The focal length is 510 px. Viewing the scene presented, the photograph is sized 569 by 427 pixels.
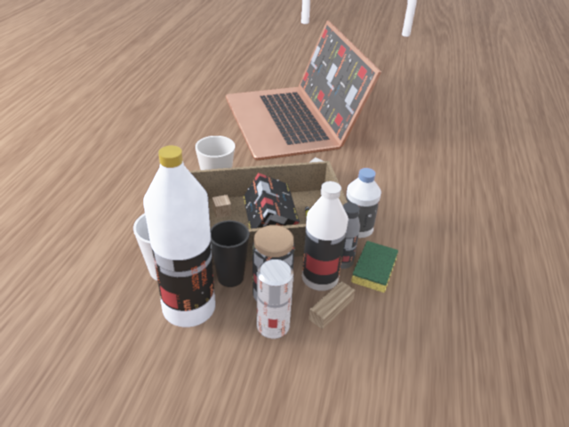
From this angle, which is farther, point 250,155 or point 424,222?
point 250,155

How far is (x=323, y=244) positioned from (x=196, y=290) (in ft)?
0.710

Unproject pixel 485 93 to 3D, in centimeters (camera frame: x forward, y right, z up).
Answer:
(153.1, 60.5, 35.9)

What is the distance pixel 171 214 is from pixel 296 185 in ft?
1.520

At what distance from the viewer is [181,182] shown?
0.678m

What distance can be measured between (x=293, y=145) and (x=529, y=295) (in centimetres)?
61.8

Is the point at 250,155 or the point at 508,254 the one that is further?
the point at 250,155

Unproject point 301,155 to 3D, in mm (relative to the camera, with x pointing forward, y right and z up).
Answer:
(1235, 42, 141)

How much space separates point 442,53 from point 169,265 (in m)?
1.385

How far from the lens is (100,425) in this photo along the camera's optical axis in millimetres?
700

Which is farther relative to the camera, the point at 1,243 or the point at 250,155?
the point at 250,155

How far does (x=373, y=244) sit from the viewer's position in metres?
0.967

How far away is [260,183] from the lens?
986 mm

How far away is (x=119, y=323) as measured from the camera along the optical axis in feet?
2.732

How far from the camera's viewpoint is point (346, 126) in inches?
48.78

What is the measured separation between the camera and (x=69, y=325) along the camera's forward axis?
826 mm

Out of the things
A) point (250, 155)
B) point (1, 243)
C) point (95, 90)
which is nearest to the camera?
point (1, 243)

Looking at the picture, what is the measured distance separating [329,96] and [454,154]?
35.0 cm

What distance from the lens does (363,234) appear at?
1.011m

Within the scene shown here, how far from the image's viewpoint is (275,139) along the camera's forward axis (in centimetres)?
126.3

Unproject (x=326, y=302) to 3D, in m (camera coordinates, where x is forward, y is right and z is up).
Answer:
(0.846, 0.070, -0.148)

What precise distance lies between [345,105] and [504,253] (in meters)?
0.513

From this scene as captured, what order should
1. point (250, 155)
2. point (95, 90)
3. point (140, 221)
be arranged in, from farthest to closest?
point (95, 90) > point (250, 155) > point (140, 221)
